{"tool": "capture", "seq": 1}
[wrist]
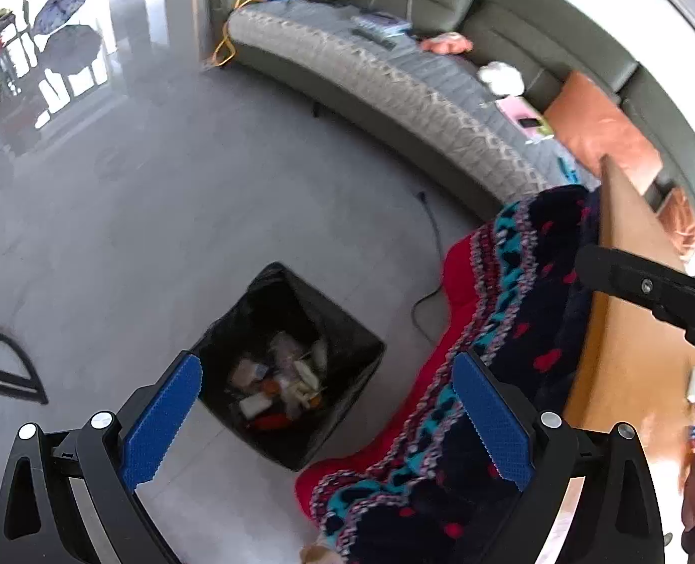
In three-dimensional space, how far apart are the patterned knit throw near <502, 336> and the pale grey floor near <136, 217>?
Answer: 43.8 in
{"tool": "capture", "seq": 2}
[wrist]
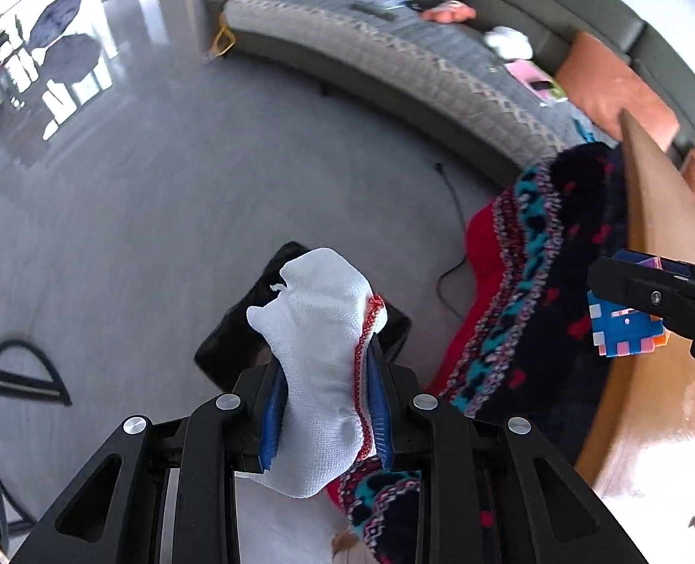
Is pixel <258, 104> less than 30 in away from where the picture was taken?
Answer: no
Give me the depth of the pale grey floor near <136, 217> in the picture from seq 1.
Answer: 34.3 in
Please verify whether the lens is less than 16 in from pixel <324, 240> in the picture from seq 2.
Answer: no
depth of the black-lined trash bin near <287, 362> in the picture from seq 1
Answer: 29.9 in
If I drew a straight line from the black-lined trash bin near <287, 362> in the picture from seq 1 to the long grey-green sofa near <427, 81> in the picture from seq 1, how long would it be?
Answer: 36.6 in
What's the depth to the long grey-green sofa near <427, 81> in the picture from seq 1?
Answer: 31.8 in
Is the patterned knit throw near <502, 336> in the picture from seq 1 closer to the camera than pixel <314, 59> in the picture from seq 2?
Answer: yes
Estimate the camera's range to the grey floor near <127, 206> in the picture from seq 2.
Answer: 34.7 in
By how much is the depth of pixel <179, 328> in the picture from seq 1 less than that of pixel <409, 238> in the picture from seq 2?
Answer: 7.7 in
